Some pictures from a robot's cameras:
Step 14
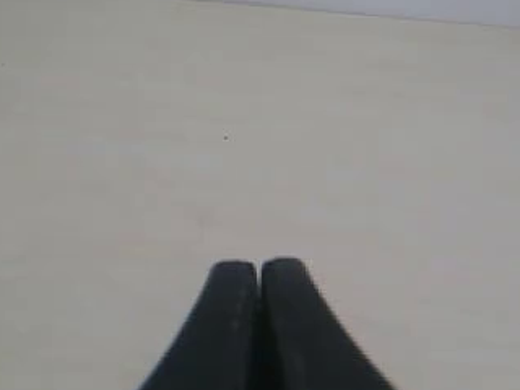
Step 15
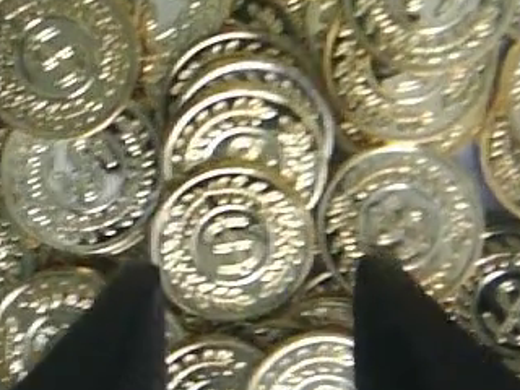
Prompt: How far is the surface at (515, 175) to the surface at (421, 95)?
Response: Roughly 2.5 cm.

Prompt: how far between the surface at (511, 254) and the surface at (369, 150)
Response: About 3.6 cm.

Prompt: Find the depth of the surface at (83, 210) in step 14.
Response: The depth is 45.3 cm.

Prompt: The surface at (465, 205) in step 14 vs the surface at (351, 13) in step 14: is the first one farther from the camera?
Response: No

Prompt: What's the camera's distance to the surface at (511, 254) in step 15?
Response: It's 16.9 cm away.

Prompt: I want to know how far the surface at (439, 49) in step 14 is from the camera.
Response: 62.6 cm, roughly.

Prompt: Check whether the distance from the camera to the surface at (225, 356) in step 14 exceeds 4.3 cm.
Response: Yes

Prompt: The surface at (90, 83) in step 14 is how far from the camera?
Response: Estimated at 56.8 cm.

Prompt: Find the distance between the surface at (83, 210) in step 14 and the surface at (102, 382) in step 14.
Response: Estimated: 12.2 cm.

